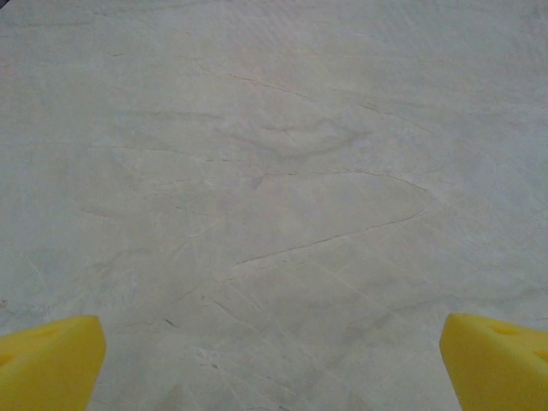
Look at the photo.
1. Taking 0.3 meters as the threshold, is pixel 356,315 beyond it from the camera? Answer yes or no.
No.
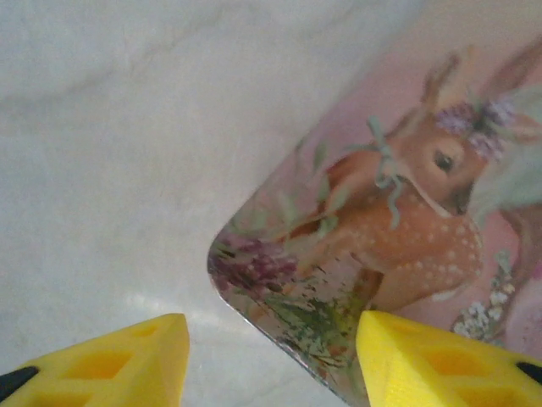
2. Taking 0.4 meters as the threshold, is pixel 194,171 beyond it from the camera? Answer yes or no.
No.
